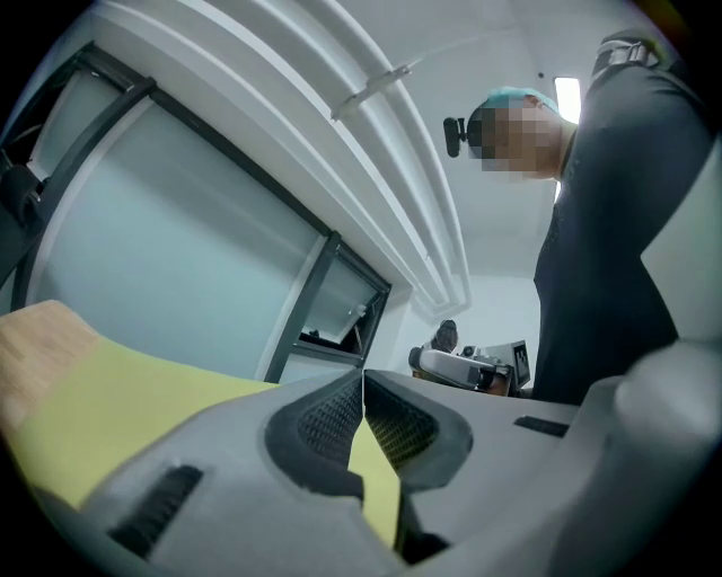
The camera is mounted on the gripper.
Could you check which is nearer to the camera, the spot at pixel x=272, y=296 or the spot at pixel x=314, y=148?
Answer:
The spot at pixel x=314, y=148 is closest.
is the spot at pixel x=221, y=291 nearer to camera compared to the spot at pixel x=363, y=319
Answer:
yes
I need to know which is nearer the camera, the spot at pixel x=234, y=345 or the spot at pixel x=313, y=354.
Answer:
The spot at pixel x=234, y=345 is closer.
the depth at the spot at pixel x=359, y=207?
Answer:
110.0 cm from the camera.
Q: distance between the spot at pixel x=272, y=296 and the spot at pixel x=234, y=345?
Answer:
39.7 cm or so.
